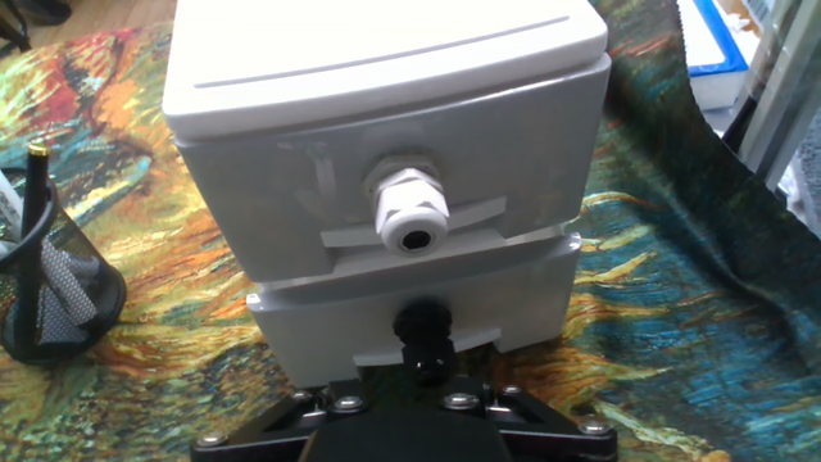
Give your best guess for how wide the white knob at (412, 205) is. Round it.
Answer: 1 in.
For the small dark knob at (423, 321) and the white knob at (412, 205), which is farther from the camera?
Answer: The small dark knob.
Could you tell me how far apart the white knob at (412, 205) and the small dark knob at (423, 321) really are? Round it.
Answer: 4 in.
